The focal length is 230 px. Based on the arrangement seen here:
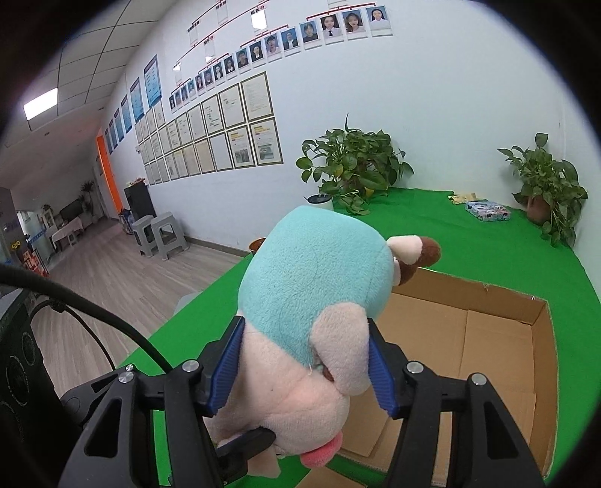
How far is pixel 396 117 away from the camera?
2.663 feet

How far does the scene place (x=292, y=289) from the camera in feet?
0.33

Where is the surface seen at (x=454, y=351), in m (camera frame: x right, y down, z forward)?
(0.236, 0.144, 0.282)

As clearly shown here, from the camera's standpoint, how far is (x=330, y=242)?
11.2 centimetres

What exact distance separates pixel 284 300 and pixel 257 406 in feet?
0.16

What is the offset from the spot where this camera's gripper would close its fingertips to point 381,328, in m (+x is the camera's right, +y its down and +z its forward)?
(0.129, 0.078, 0.226)

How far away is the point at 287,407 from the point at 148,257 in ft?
9.51

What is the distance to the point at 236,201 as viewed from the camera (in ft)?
5.49

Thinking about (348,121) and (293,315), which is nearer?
(293,315)

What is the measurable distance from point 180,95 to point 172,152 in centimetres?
60.9

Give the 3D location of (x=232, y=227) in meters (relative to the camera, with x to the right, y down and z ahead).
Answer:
(-0.596, -0.271, 1.877)

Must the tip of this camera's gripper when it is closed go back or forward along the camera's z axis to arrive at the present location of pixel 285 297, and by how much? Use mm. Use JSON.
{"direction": "back", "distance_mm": 30}

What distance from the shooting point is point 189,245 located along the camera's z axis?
2.39m

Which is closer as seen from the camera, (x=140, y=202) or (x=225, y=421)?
(x=225, y=421)

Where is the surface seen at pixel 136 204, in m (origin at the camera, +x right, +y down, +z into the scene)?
(-2.240, -0.737, 2.462)

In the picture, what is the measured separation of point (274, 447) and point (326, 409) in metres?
0.03

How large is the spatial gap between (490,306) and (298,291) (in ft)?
1.30

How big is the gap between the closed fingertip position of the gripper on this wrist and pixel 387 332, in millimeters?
269

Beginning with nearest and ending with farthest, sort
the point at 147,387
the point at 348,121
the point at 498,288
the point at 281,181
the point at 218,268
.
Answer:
the point at 147,387
the point at 498,288
the point at 348,121
the point at 281,181
the point at 218,268

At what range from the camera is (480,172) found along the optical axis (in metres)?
0.72

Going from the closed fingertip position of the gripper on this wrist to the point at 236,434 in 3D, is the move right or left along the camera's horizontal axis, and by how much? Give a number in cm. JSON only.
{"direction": "left", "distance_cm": 3.1}

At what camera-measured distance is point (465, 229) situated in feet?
1.88

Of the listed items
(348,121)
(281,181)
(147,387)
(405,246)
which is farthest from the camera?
(281,181)

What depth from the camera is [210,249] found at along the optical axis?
222.2cm

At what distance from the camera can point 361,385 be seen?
0.09 m

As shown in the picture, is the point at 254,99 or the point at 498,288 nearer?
the point at 498,288

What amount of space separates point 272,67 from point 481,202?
1221 millimetres
